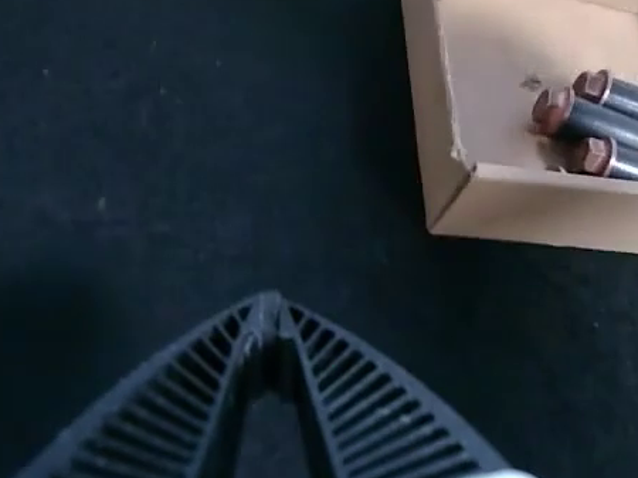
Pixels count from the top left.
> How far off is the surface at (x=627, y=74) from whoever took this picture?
31.3 cm
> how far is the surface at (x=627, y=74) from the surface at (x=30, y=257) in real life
27.9 cm
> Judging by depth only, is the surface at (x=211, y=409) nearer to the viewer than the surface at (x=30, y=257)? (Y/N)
Y
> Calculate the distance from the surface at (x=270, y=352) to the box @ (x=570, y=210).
14.8 cm
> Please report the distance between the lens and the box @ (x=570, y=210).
22.7 cm
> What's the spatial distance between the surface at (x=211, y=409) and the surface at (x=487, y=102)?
22.3 cm
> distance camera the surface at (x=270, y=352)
12.1 cm
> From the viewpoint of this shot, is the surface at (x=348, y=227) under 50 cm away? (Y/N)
Y
